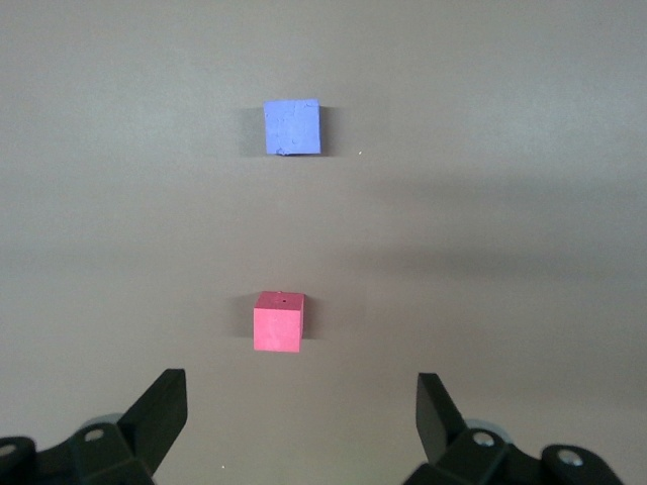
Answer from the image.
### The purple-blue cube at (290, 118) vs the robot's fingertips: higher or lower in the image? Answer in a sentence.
In the image, the purple-blue cube at (290, 118) appears higher than the robot's fingertips.

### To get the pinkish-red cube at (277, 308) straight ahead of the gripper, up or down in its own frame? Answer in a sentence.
For pointing at the pinkish-red cube at (277, 308), the required vertical shift in gripper coordinates is down.

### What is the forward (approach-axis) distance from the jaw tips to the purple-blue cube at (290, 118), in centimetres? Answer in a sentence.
Looking down the gripper's axis, the fingertips are behind the purple-blue cube at (290, 118) by 29.2 centimetres.

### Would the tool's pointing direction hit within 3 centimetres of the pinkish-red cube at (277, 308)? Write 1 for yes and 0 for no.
0

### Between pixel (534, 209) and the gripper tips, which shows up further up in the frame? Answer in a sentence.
Pixel (534, 209) is further up in the frame.

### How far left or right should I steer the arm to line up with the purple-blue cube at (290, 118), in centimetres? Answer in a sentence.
The arm's lateral step to align the jaws with the purple-blue cube at (290, 118) is 3.1 centimetres left.

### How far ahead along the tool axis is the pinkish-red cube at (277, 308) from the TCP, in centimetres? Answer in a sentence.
The fingertips would draw level with the pinkish-red cube at (277, 308) after a forward move of 33.2 centimetres.

